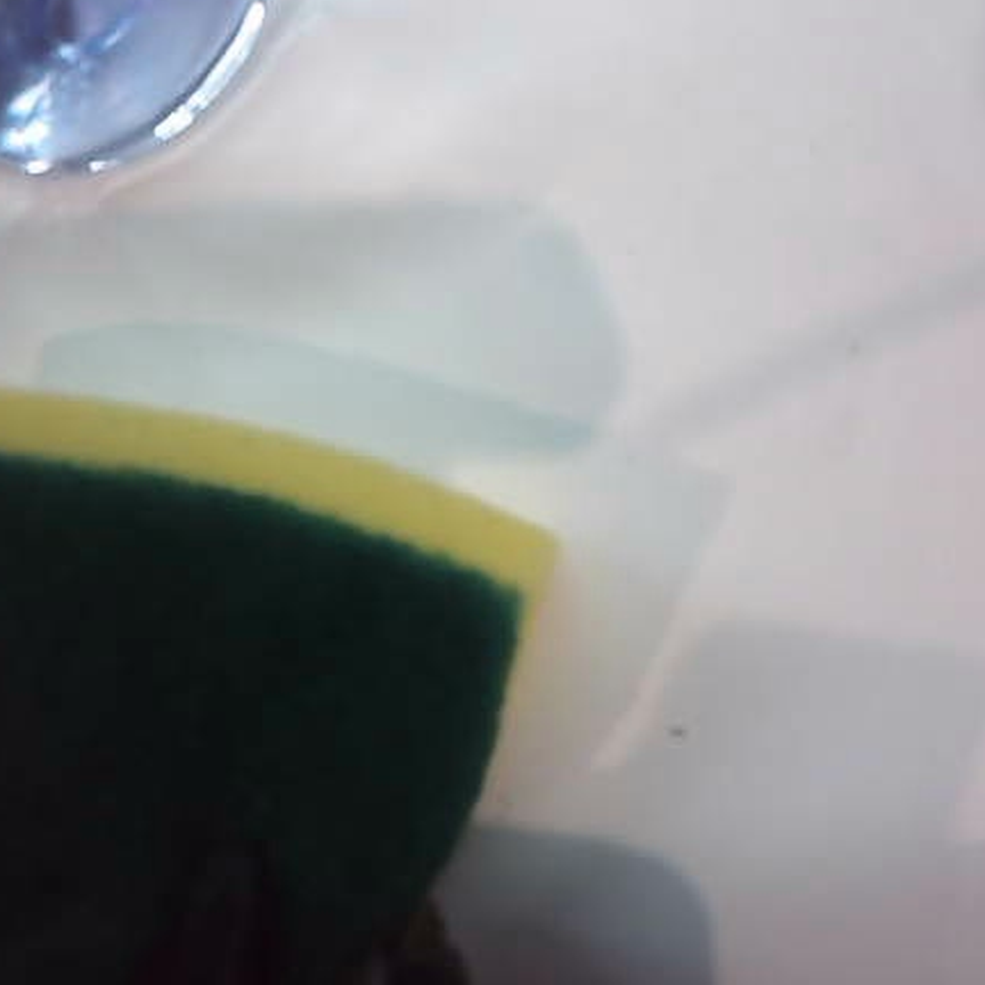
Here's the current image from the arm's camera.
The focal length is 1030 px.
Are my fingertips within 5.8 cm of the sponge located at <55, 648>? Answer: yes
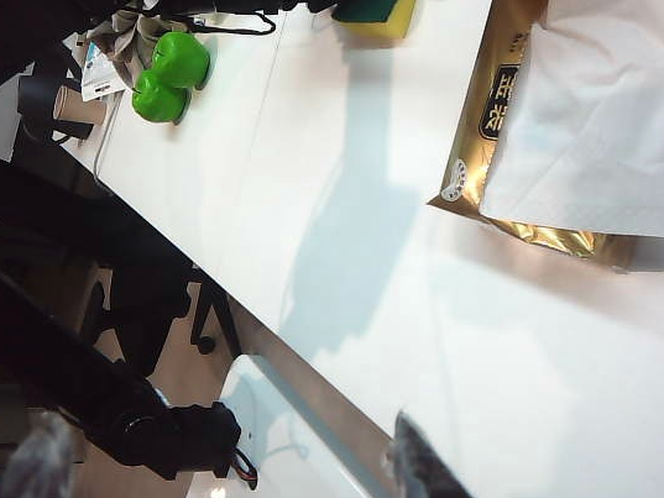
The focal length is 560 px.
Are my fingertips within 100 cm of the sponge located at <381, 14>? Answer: yes
